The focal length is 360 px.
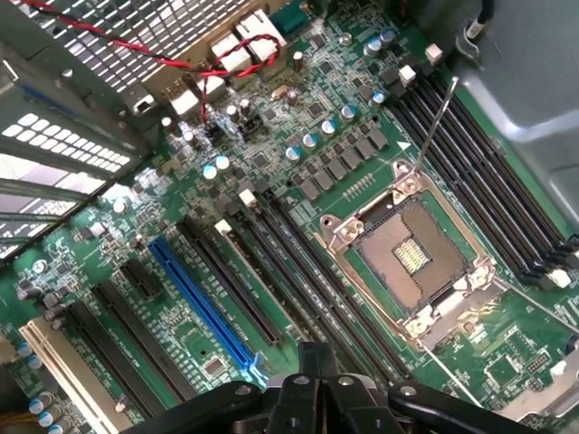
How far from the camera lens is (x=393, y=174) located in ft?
0.715

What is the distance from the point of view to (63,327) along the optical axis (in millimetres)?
205

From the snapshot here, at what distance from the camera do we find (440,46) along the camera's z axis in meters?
0.217

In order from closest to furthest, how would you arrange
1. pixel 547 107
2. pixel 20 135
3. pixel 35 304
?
pixel 20 135 → pixel 547 107 → pixel 35 304

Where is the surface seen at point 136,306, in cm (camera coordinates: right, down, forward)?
(-9.1, 5.1, 21.2)

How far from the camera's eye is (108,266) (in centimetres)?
21.2

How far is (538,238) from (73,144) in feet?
0.844

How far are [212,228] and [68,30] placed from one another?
0.119 metres

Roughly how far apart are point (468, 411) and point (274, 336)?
128 mm

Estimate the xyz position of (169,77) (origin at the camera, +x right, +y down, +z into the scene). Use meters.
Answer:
(-0.064, -0.078, 0.190)

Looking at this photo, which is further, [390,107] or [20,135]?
[390,107]

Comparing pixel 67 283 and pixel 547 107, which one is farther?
pixel 67 283

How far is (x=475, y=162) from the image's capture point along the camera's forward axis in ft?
0.706

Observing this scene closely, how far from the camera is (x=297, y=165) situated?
21.7 cm

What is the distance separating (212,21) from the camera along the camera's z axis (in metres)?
0.176

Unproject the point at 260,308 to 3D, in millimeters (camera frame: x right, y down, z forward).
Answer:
(-17, 52, 211)

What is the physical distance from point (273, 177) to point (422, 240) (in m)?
0.098

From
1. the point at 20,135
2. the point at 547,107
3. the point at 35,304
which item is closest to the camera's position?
the point at 20,135

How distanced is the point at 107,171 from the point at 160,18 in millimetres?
86

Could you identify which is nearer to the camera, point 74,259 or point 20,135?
point 20,135

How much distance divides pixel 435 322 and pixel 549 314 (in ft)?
0.248

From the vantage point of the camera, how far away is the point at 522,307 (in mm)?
219

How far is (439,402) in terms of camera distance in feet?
0.309
